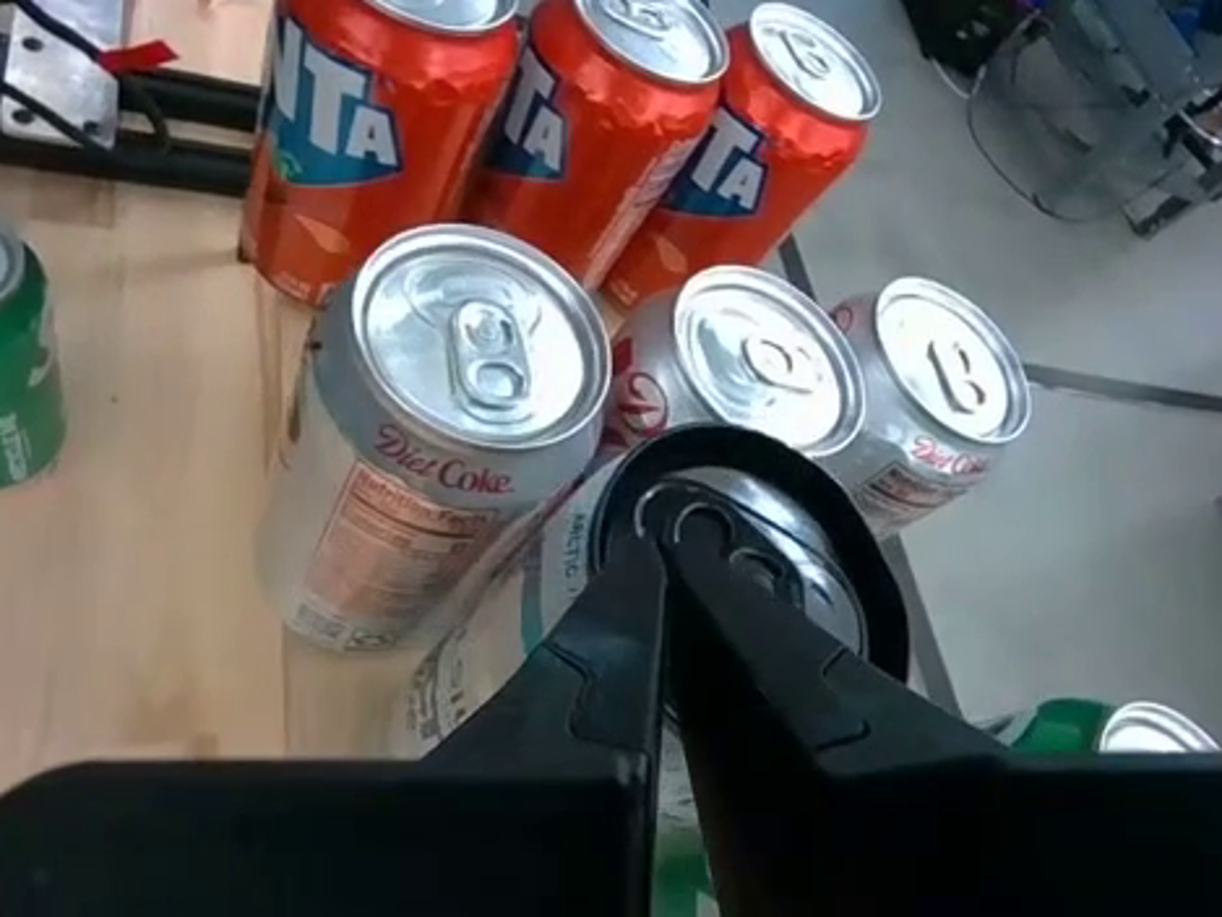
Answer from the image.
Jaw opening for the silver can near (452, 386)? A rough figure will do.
5 cm
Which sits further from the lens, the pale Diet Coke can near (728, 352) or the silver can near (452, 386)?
Farther: the pale Diet Coke can
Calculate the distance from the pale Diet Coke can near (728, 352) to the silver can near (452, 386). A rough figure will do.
That's roughly 7 cm.
